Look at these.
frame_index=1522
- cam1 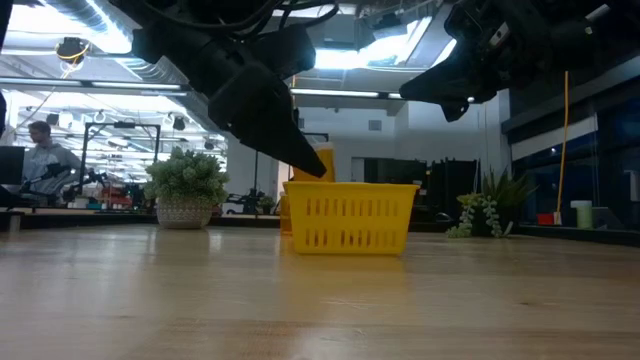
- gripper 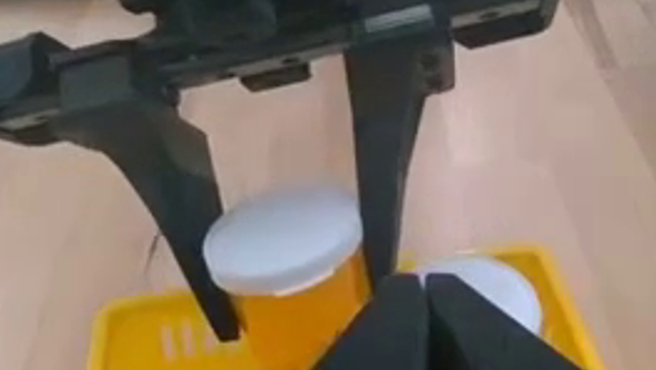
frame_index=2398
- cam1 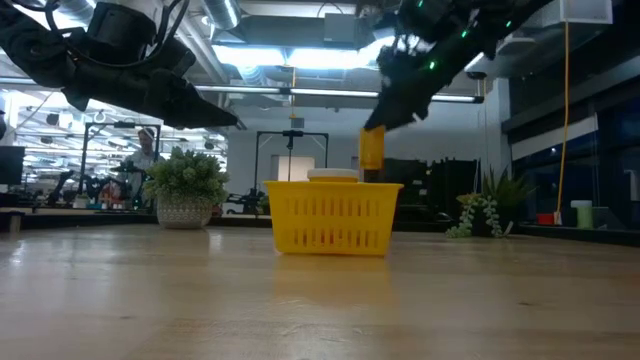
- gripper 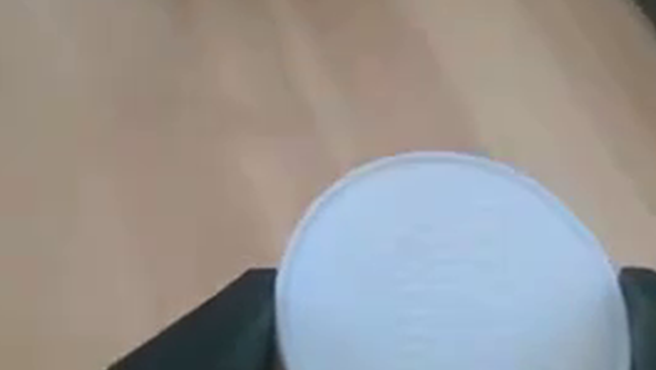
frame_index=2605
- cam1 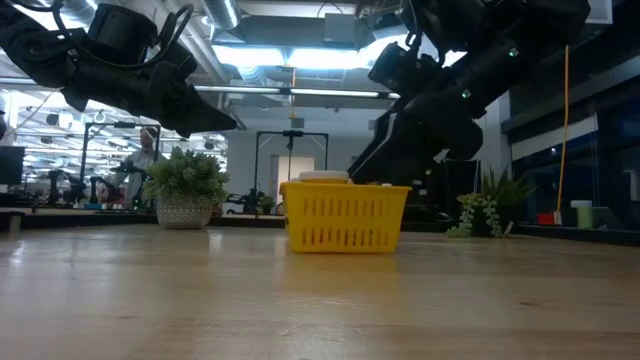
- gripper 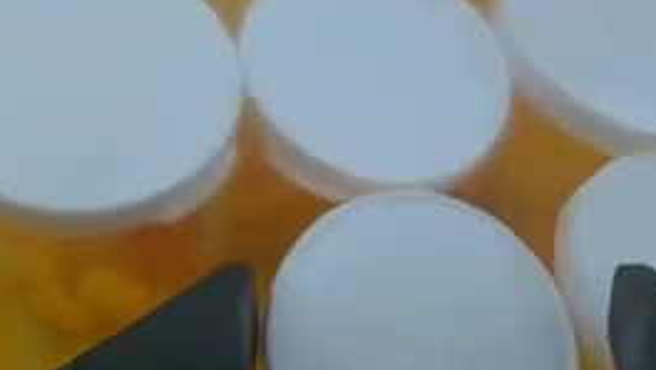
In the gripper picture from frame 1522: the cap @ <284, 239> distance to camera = 8.6 inches.
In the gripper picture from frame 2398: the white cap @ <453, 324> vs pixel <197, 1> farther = Pixel <197, 1>.
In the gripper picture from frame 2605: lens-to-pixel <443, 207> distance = 4.1 inches.
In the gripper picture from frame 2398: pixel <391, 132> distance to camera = 12.3 inches.
